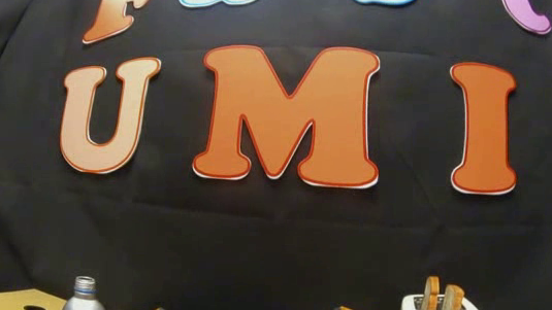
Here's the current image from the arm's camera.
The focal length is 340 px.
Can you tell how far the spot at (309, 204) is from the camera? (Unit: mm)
615 mm.
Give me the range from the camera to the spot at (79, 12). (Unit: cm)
79.2 cm.
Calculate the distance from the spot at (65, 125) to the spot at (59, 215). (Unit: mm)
262 mm.
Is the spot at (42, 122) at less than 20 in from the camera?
No.
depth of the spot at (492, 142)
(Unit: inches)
21.8 in.
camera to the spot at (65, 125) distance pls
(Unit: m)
0.706 m.
